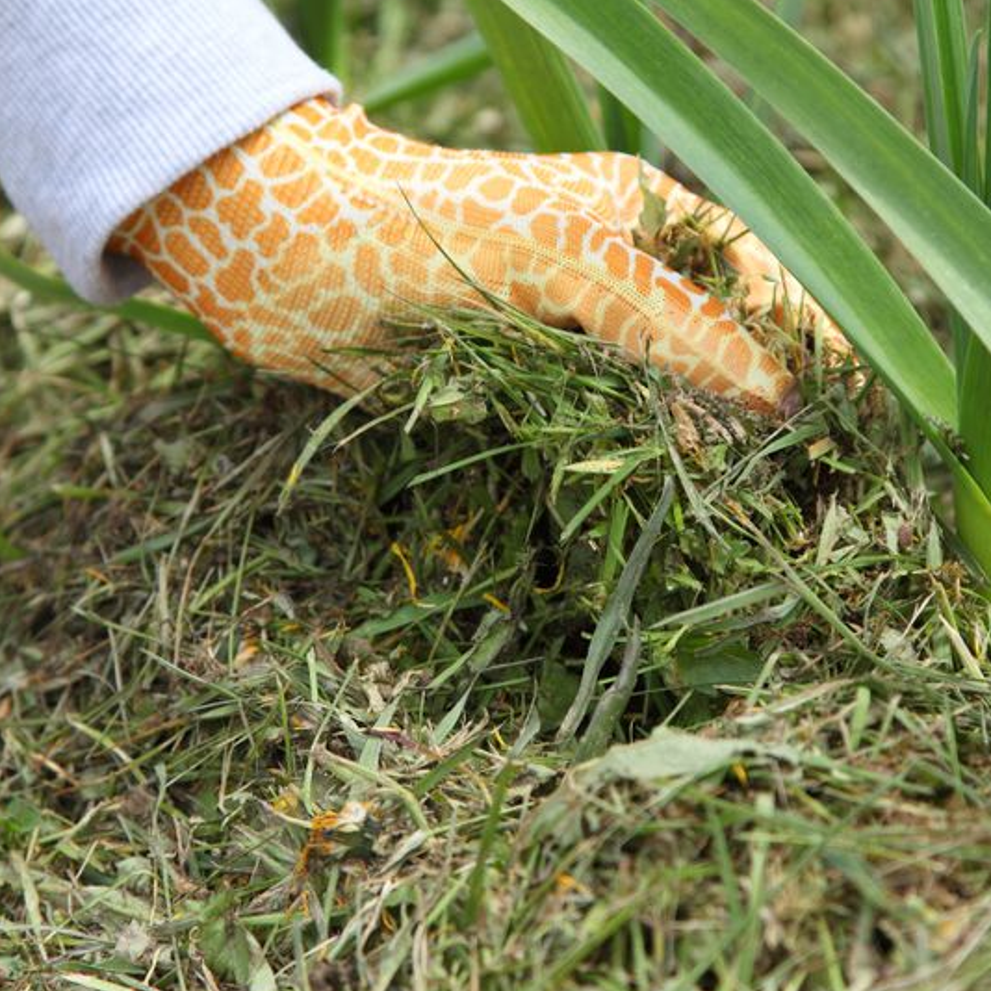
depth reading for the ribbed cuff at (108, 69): 685 millimeters
